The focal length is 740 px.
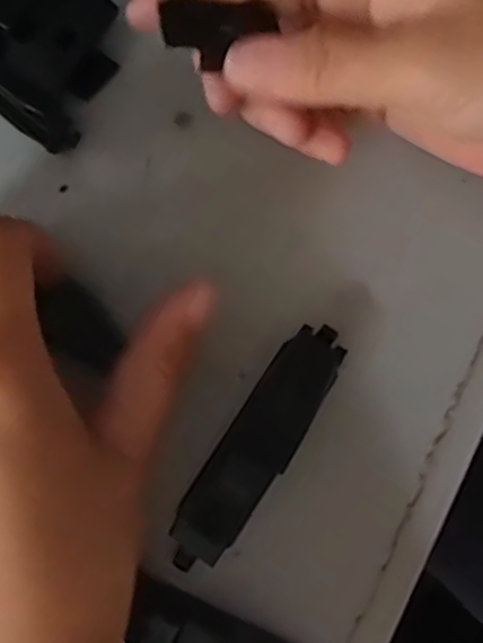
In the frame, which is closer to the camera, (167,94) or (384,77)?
(384,77)

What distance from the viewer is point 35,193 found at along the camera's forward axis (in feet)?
0.81

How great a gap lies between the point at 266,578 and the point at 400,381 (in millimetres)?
72

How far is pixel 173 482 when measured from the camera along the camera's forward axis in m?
0.23

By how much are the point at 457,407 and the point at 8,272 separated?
0.477ft

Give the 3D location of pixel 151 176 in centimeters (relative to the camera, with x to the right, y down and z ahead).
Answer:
(-3.1, -5.1, 25.1)

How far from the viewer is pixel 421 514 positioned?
239mm

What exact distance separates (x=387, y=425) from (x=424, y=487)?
2.1 centimetres

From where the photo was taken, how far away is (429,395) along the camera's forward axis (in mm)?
243

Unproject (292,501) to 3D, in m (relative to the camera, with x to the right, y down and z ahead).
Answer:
(0.015, 0.054, 0.237)

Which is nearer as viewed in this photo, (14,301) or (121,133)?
(14,301)

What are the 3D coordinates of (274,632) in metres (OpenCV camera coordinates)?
(0.009, 0.089, 0.229)

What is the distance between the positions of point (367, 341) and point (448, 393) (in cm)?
3.0

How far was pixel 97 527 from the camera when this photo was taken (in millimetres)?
187

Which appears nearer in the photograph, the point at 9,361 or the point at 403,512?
the point at 9,361

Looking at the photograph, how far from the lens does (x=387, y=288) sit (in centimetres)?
24.8

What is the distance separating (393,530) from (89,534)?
3.89 inches

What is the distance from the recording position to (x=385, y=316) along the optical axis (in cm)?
24.7

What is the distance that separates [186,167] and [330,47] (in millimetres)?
75

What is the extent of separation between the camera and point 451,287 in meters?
0.25

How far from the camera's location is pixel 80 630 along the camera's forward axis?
0.575 feet
